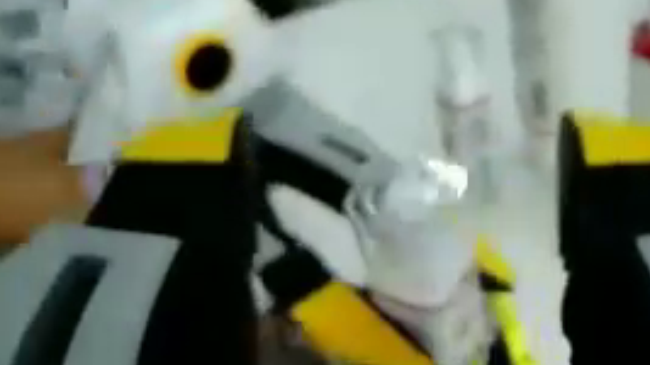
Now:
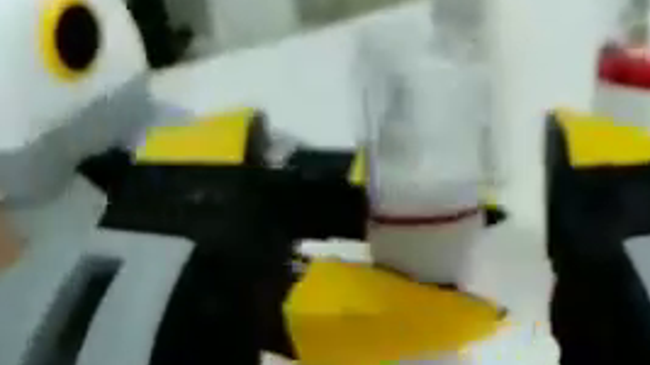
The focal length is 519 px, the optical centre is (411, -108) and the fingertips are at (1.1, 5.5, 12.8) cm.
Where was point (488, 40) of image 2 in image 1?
[542, 1]
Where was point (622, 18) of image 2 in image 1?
out of view
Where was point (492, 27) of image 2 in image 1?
out of view
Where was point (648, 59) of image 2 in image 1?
out of view
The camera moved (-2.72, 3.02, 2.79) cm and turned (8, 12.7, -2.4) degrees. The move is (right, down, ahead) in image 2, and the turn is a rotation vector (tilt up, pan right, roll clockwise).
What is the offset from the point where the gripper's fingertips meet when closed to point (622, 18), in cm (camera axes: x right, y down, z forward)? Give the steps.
Match in image 1: out of view, so can't triangulate
Estimated depth ≈ 19.3 cm
Right of the camera ≈ 8.5 cm
Down from the camera ≈ 5.1 cm
Offset = (right, down, depth) - fingertips = (8.5, 5.1, 19.3) - (1.1, 5.5, 12.8) = (7.4, -0.4, 6.5) cm
Would closing now pinch that exact spot? no
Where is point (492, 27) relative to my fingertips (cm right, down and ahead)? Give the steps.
Match in image 1: out of view, so can't triangulate
Estimated depth ≈ 24.8 cm
Right of the camera ≈ 4.0 cm
Down from the camera ≈ 6.7 cm
Offset = (right, down, depth) - fingertips = (4.0, 6.7, 24.8) - (1.1, 5.5, 12.8) = (2.9, 1.2, 12.0) cm
Would closing now pinch that exact spot? no
